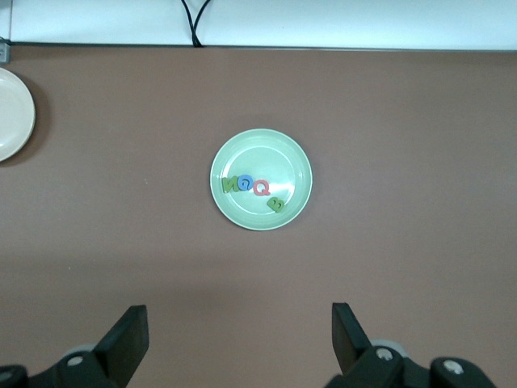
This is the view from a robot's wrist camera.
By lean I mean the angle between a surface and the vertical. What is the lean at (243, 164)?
88 deg.
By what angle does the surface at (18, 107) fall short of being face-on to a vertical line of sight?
8 deg.
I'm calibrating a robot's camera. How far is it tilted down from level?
85 deg.
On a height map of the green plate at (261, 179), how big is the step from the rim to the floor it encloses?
2 cm.
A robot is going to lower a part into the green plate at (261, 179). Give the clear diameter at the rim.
19 cm.
